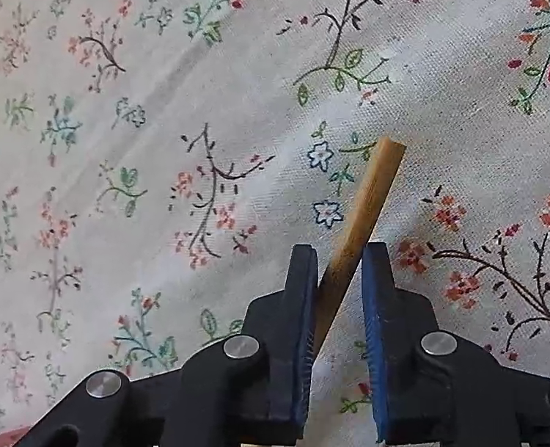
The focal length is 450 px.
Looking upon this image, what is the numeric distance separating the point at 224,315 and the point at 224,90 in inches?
3.40

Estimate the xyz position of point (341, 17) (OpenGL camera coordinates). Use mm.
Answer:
(22, 72, -145)

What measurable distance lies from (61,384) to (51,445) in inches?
7.38

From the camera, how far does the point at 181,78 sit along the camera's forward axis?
18.2cm

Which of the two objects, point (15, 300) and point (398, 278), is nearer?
point (398, 278)

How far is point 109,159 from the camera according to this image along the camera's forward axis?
0.672 feet

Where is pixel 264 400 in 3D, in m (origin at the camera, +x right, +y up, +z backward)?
(-0.003, -0.032, -0.077)

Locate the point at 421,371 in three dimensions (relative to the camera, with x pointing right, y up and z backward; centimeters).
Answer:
(2.6, -2.9, -7.8)

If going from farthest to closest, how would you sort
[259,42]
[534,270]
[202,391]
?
[259,42] > [534,270] > [202,391]

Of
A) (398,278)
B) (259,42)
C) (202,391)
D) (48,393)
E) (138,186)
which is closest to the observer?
(202,391)

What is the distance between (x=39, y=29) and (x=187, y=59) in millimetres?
148

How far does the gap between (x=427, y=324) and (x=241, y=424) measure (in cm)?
4.5

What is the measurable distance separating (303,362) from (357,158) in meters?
0.076

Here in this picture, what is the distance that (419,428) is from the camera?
0.071 m

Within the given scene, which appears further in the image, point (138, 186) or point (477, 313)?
point (138, 186)

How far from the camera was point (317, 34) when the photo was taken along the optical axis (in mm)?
151

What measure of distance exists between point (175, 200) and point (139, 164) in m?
0.028

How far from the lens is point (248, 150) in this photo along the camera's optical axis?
0.538ft

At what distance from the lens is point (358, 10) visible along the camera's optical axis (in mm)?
141

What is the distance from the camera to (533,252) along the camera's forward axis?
0.115 m

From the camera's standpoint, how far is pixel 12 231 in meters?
0.254

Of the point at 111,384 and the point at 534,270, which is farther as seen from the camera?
the point at 534,270

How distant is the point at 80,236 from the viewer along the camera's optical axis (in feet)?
0.708
